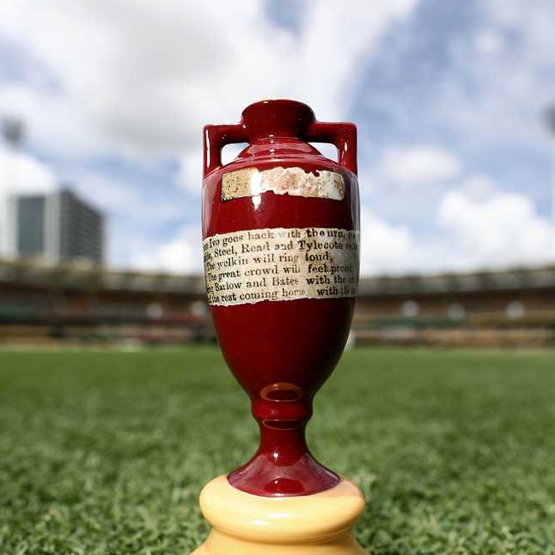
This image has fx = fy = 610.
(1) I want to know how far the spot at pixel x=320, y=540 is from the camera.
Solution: 159 mm
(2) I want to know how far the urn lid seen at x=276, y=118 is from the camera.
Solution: 171 mm
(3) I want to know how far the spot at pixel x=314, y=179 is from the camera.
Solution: 157 mm
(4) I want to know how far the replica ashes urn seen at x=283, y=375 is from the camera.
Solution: 167 mm
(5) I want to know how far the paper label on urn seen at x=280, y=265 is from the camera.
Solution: 157 mm
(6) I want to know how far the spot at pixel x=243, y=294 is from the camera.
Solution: 160 mm
